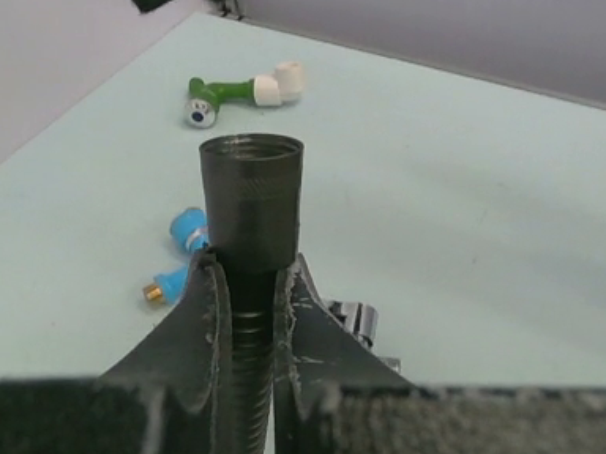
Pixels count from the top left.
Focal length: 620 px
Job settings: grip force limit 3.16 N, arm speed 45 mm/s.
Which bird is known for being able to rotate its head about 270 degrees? The owl
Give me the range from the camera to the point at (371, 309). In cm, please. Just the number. 51.8
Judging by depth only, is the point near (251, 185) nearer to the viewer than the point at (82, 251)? yep
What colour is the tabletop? The tabletop is a pale greenish white.
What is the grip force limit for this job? 3.16 N
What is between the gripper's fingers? A dark, tube-like object with an open end
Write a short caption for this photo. A robot gripper works above a pale table with a few small pipe fittings scattered on it.
